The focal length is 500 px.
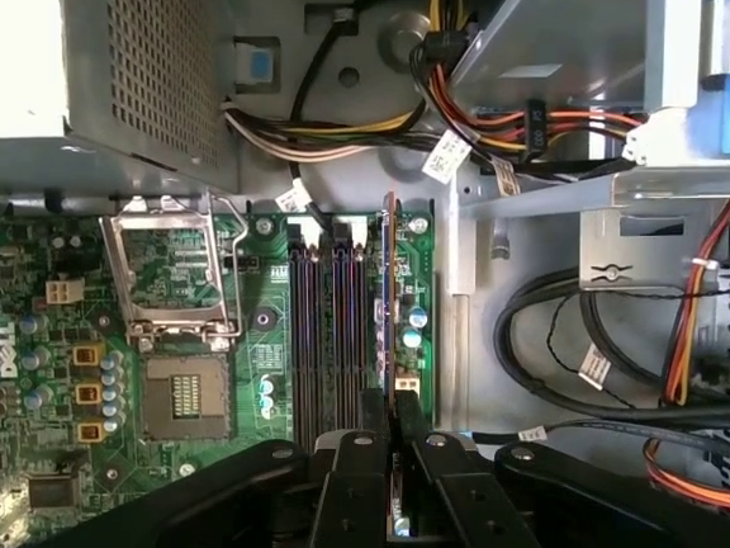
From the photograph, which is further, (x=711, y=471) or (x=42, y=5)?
(x=711, y=471)

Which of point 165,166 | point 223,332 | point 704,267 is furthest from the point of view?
point 223,332

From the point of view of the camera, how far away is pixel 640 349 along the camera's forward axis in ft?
0.843

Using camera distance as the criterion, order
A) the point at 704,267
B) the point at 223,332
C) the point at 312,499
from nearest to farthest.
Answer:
the point at 312,499
the point at 704,267
the point at 223,332

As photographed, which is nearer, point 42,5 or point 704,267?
point 42,5

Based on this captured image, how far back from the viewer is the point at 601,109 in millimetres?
221

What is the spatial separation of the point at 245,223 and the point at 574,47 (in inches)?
5.41

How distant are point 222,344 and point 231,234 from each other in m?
0.052

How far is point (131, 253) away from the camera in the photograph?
9.01 inches

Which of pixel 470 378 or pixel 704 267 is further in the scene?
pixel 470 378

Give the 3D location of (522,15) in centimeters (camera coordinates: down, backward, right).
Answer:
(-6.8, -13.1, 4.1)

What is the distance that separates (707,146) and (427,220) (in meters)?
0.149

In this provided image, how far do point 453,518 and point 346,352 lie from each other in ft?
0.497

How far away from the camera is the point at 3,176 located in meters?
0.154

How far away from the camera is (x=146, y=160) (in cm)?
12.7

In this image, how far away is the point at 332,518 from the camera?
0.083m

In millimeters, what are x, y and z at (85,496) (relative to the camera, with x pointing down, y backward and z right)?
(108, -239, -136)

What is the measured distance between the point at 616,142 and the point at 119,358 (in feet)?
0.834

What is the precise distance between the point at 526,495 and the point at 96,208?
0.221m

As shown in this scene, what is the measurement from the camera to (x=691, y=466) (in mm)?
265

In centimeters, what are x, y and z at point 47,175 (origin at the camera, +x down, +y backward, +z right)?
(-3.0, -15.1, -9.8)

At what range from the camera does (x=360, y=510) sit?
0.282ft

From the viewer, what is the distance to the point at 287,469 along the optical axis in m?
0.105
